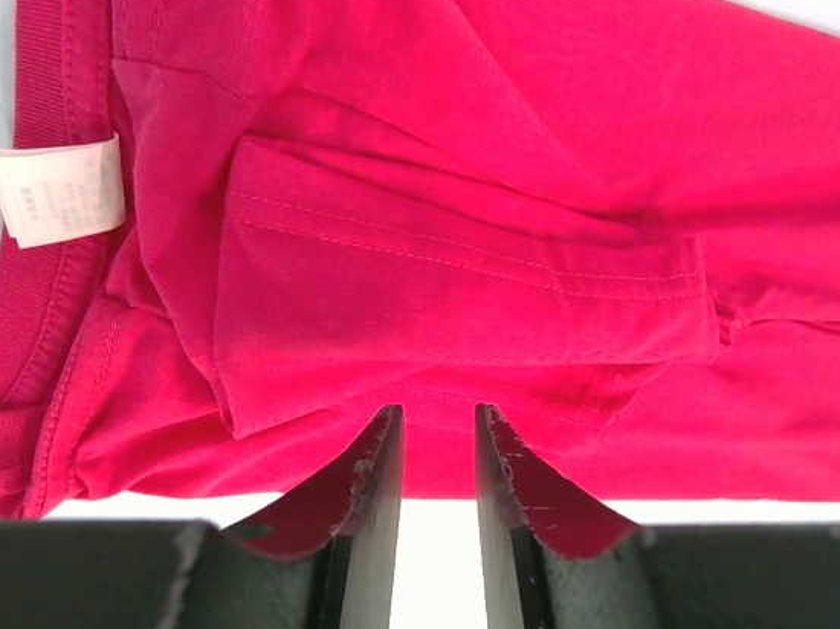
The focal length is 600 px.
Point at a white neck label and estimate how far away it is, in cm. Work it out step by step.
Position in the image: (57, 191)
Endpoints: (52, 148), (61, 242)
Size in pixels = √((61 - 52)² + (242 - 148)²) = 94 px
True size ≈ 2.5 cm
Depth = focal length · true size / size in pixels = 600 · 2.5 / 94 = 16.0 cm
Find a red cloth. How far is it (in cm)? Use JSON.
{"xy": [454, 252], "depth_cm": 18.2}
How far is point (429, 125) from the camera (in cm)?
17.3
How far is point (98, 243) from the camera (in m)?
0.17
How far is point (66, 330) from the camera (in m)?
0.17
